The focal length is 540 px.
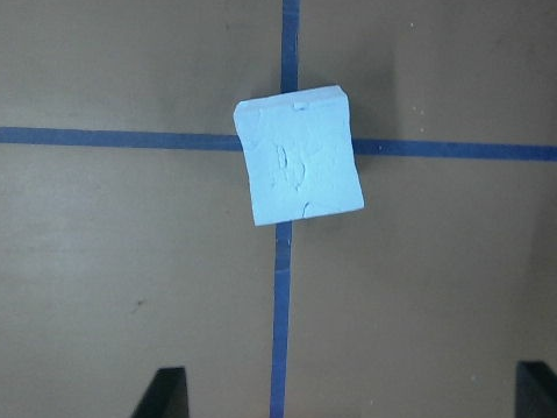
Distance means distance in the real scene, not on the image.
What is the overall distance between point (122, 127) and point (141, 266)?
91 millimetres

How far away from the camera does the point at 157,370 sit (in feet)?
1.26

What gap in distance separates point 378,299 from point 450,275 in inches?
2.01

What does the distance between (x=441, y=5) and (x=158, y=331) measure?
0.28m

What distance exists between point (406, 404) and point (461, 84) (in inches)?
9.02

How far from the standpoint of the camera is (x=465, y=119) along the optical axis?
323 mm

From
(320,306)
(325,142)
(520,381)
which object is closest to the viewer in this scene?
(520,381)

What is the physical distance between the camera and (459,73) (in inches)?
12.36

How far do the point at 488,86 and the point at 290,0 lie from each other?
0.427ft

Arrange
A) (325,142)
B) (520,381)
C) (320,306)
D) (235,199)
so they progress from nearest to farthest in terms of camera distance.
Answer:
1. (520,381)
2. (325,142)
3. (235,199)
4. (320,306)

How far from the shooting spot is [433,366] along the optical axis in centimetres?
38.0

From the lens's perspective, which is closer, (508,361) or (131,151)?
(131,151)

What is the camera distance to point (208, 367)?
0.38 m

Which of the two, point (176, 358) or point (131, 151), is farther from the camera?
point (176, 358)

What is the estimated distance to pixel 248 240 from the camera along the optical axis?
0.35m

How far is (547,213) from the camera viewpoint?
342 millimetres

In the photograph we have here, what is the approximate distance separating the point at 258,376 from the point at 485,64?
0.840ft

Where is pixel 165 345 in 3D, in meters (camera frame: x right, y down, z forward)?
(-0.076, 0.092, 0.377)

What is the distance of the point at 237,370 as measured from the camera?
0.38m

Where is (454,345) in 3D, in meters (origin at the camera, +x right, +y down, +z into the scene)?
(0.123, 0.095, 0.374)

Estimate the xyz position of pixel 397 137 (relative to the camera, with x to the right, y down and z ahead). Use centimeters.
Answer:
(7.3, -4.4, 32.8)

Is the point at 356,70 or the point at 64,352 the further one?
the point at 64,352

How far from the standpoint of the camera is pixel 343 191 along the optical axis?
0.912 feet
